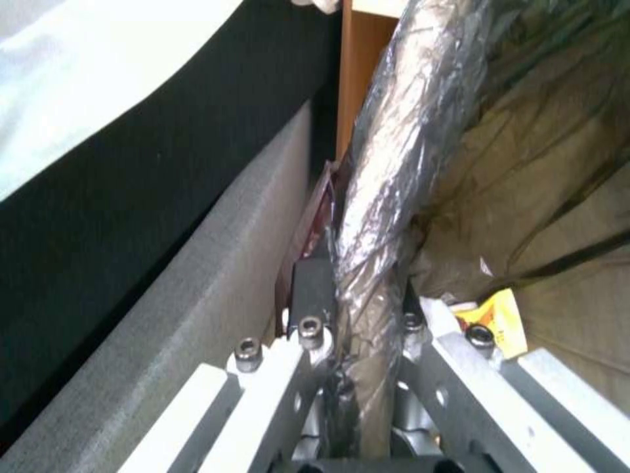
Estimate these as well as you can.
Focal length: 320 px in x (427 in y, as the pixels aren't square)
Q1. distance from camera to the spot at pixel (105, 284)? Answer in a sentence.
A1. The spot at pixel (105, 284) is at a depth of 22.8 centimeters.

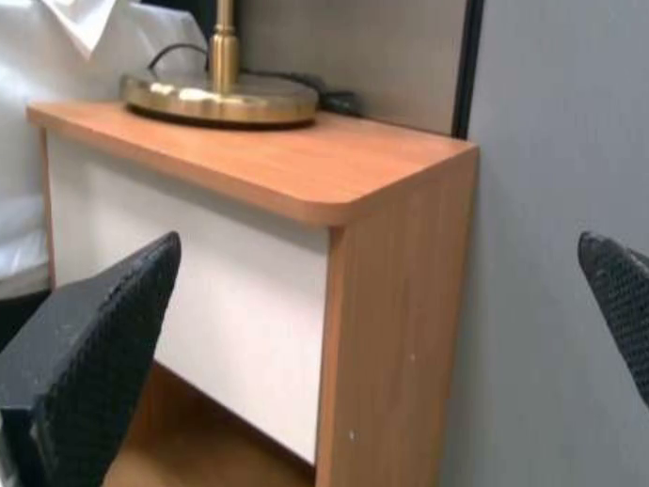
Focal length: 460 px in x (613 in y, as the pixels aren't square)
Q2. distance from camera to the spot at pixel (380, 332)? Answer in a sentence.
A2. The spot at pixel (380, 332) is at a depth of 37.0 centimeters.

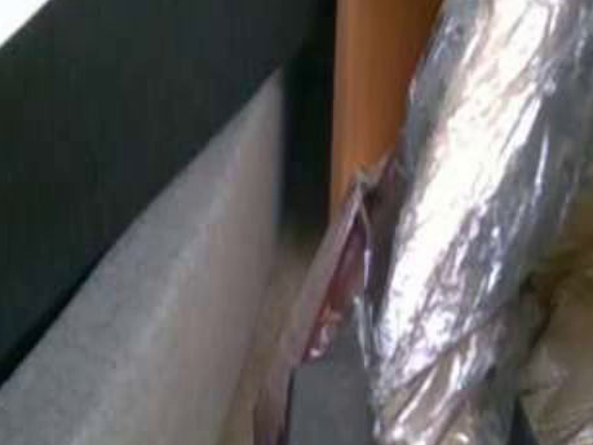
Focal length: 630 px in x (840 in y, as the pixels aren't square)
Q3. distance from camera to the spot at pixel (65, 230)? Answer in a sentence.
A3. The spot at pixel (65, 230) is at a depth of 31.2 centimeters.

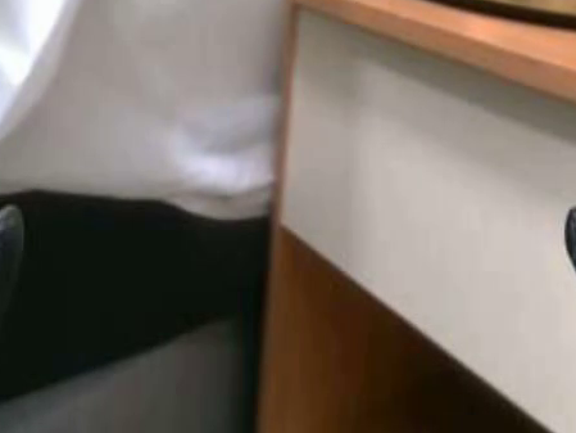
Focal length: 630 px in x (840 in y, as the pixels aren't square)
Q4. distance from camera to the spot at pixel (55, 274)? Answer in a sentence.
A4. The spot at pixel (55, 274) is at a depth of 46.7 centimeters.

